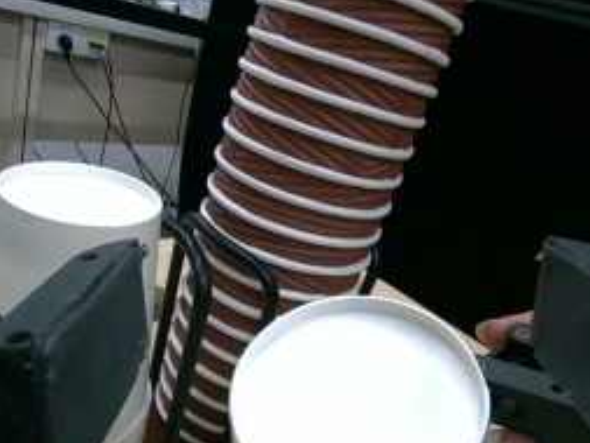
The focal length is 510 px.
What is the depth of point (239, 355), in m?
0.234
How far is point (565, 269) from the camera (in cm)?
8.8
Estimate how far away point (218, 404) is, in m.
0.244
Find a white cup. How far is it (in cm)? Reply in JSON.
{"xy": [362, 413], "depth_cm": 9.9}
